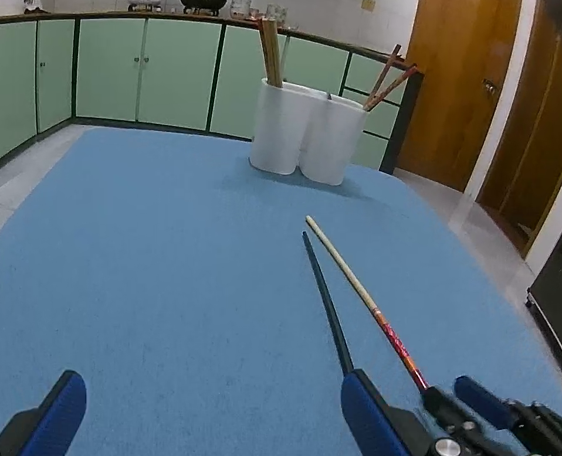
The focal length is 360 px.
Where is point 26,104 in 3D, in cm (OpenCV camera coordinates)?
(-130.8, -73.1, 150.1)

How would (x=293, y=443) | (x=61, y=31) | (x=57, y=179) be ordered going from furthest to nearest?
(x=61, y=31)
(x=57, y=179)
(x=293, y=443)

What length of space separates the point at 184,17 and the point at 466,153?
238.3 centimetres

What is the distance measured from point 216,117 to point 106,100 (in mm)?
736

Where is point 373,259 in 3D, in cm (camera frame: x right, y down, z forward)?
(9.9, 3.1, 37.6)

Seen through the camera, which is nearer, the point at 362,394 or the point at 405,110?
the point at 362,394

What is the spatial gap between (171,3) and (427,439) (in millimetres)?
2842

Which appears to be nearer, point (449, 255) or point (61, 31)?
point (449, 255)

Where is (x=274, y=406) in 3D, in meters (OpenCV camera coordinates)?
(-0.001, 0.105, 0.196)

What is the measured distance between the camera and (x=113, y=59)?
191.9 centimetres

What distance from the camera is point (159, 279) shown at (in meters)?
0.27

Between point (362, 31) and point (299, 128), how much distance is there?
2.35 metres

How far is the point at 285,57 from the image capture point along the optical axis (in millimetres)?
1955

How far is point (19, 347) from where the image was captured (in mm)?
173

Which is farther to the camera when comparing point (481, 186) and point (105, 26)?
point (481, 186)

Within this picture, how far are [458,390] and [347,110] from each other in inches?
14.40

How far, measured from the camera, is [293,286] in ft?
0.98

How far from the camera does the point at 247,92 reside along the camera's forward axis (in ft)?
6.78

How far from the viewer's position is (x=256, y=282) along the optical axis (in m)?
0.29

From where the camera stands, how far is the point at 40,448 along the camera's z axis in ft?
0.19

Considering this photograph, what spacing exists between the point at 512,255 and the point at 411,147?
3.837 ft

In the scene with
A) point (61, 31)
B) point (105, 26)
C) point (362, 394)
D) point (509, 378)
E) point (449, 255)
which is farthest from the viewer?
point (105, 26)

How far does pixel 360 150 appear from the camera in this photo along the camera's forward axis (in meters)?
2.23
